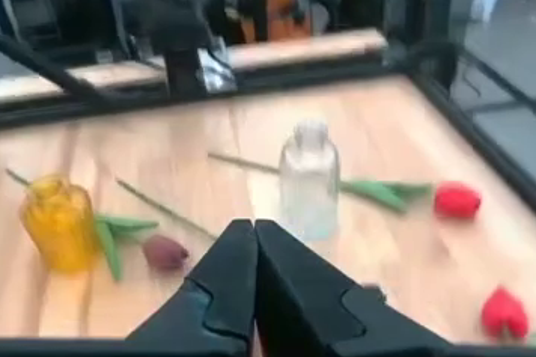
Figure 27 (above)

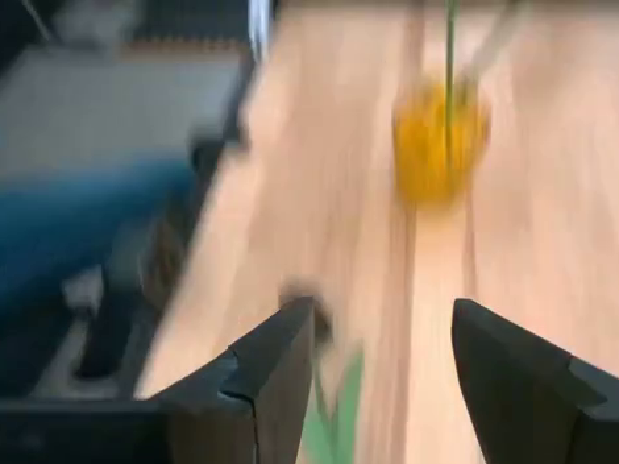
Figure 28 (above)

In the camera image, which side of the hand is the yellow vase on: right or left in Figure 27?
Left.

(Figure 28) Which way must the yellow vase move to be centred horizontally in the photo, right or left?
Left.

